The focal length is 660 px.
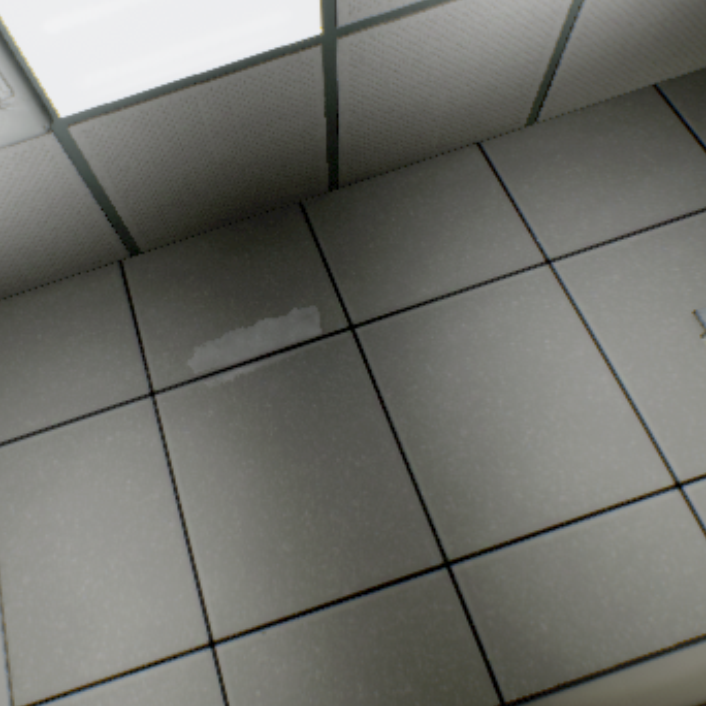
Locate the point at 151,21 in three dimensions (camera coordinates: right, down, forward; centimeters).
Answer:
(-62, -102, 187)

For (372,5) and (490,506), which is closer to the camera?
(372,5)

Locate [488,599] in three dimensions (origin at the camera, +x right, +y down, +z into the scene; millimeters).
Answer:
(462, 873, 2611)

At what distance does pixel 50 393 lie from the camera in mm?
2816

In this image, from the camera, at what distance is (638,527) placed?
2.71 meters

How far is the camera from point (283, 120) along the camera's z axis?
8.32ft

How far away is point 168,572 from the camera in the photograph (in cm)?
260

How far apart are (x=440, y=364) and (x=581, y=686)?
3.93 ft

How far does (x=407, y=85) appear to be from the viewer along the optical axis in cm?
263

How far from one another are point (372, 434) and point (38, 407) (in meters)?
1.46

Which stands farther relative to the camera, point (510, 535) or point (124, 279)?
point (124, 279)

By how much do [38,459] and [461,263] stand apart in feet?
6.71

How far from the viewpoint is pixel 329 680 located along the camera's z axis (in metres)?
2.51

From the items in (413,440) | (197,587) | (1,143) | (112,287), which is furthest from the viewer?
(112,287)

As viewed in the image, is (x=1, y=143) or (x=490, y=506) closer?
(x=1, y=143)

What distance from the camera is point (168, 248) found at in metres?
3.06

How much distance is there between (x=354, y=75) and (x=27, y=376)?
6.32ft

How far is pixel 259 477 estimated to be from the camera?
8.94 ft

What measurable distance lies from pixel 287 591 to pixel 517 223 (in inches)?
73.4

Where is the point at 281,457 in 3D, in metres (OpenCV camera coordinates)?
(-0.31, 0.41, 2.75)

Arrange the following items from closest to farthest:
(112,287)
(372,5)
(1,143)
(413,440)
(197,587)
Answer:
(1,143)
(372,5)
(197,587)
(413,440)
(112,287)

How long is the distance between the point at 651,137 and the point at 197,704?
3121mm

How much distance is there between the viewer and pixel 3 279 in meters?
2.79
